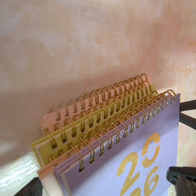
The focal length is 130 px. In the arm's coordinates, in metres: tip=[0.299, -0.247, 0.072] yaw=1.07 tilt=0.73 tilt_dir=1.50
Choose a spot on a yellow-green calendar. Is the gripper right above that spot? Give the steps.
Yellow-green calendar: pixel (41, 150)
Going straight down, the gripper lands at: (97, 173)
Gap right in the image: about -0.035 m
Gap up in the image: about 0.022 m
Image right, in the arm's axes = (cos(yaw), sin(yaw)) = (cos(1.07), sin(1.07)) = (0.480, 0.877)
Image up, in the arm's axes = (-sin(yaw), cos(yaw)) = (-0.877, 0.480)
Move = gap right * image right + gap up * image up = -0.035 * (0.480, 0.877) + 0.022 * (-0.877, 0.480) = (-0.036, -0.020) m
New position = tip + move = (0.299, -0.247) + (-0.036, -0.020) = (0.263, -0.267) m
Distance to move = sqrt((-0.036)^2 + (-0.020)^2) = 0.041 m
Lined up (within 0.02 m)? 0.041 >= 0.02, so no
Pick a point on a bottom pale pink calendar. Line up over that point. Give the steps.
Bottom pale pink calendar: pixel (47, 123)
Going straight down, the gripper lands at: (97, 173)
Gap right in the image: about -0.025 m
Gap up in the image: about 0.035 m
Image right, in the arm's axes = (cos(yaw), sin(yaw)) = (cos(1.07), sin(1.07)) = (0.480, 0.877)
Image up, in the arm's axes = (-sin(yaw), cos(yaw)) = (-0.877, 0.480)
Move = gap right * image right + gap up * image up = -0.025 * (0.480, 0.877) + 0.035 * (-0.877, 0.480) = (-0.043, -0.005) m
New position = tip + move = (0.299, -0.247) + (-0.043, -0.005) = (0.256, -0.252) m
Distance to move = sqrt((-0.043)^2 + (-0.005)^2) = 0.043 m
Lined up to begin with (within 0.02 m)? 0.043 >= 0.02, so no
